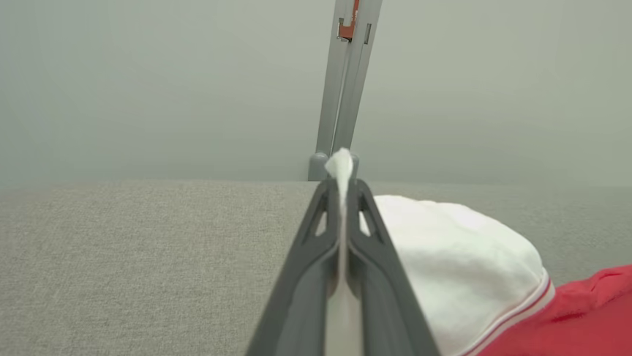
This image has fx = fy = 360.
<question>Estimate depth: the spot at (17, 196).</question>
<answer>Roughly 36.5 centimeters</answer>
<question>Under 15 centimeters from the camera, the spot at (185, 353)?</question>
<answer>No</answer>
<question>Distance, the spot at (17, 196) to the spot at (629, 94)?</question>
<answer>Roughly 111.0 centimeters</answer>
